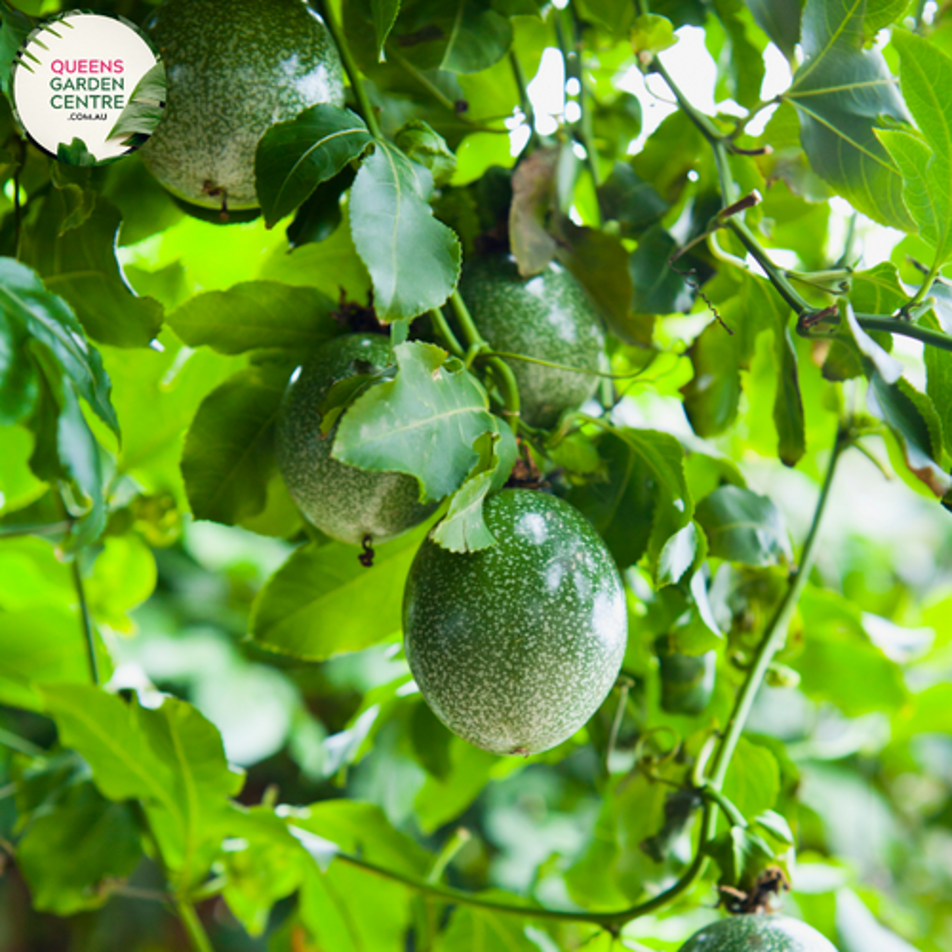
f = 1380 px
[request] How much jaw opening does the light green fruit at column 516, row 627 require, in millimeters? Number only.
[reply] 59
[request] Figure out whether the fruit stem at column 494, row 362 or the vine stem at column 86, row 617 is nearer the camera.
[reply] fruit stem
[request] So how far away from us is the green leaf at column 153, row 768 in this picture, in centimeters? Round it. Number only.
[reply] 46
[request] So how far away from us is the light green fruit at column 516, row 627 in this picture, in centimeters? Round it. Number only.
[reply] 35
